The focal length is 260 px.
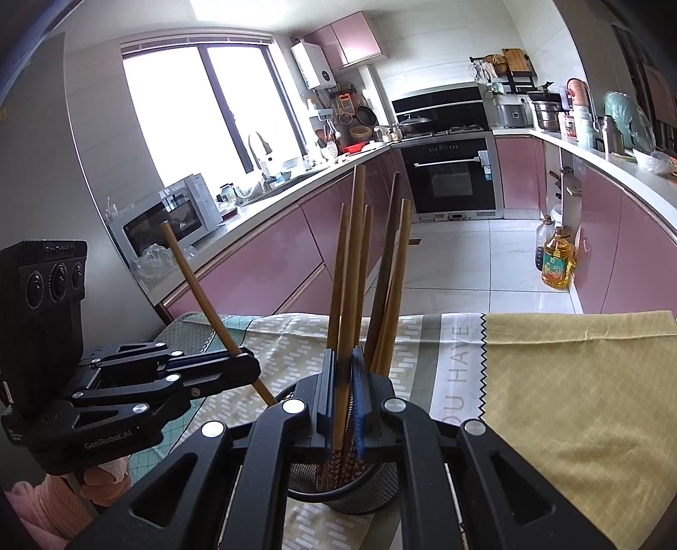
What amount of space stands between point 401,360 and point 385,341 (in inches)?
6.18

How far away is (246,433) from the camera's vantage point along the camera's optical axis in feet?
0.237

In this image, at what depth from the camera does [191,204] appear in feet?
2.611

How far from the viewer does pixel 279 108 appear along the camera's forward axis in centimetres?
180.7

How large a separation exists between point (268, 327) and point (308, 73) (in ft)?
7.983

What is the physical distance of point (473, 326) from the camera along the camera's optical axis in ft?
0.849

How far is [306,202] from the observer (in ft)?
3.732

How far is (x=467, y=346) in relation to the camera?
245 millimetres

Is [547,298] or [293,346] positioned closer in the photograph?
[293,346]

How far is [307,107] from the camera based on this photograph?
1853 mm

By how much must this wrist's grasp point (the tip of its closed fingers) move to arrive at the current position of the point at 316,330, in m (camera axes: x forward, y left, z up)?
(0.214, 0.033, -0.013)

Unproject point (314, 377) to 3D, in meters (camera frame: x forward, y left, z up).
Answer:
(0.098, 0.010, -0.033)

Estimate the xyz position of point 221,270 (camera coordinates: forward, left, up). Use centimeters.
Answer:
(77.6, 38.4, 7.2)

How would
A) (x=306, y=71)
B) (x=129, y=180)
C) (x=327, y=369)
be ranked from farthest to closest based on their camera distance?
(x=306, y=71) → (x=129, y=180) → (x=327, y=369)

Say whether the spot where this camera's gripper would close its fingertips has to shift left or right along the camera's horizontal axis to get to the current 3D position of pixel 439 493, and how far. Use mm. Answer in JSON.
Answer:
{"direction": "right", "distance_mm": 21}

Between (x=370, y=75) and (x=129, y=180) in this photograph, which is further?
(x=370, y=75)

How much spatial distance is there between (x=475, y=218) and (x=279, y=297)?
73.77 inches

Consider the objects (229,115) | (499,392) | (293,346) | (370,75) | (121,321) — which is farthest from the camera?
(370,75)

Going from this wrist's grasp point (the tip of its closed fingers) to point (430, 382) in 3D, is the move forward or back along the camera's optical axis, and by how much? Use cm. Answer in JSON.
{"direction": "forward", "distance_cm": 10.6}

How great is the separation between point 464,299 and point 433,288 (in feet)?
0.719

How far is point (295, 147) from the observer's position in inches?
80.44

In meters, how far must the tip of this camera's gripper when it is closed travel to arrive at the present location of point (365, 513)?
0.141

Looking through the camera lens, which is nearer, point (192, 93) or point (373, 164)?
point (192, 93)

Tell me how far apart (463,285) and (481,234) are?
2.236 ft

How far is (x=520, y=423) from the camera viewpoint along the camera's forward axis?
0.531 feet

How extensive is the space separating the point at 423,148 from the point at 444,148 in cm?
18.4

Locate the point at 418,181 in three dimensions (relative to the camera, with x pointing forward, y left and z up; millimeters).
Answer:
(2048, -682, 973)
